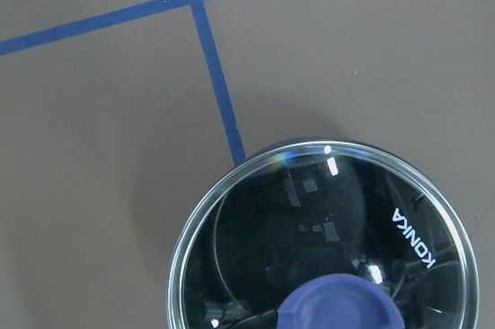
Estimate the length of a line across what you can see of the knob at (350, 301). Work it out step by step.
Physical span ≈ 4.8 cm
Opposite edges: (284, 301), (393, 301)
Apparent span = 393 − 284 = 109 px
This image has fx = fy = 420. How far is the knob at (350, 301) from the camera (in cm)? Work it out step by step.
Depth = focal length × physical span ÷ apparent span = 420 × 4.8 ÷ 109 = 18.5 cm
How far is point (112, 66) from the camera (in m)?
0.316
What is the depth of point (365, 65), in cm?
32.1
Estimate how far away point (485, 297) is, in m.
0.329
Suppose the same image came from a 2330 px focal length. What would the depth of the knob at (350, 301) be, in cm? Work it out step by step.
Depth = focal length × physical span ÷ apparent span = 2330 × 4.8 ÷ 109 = 102.6 cm
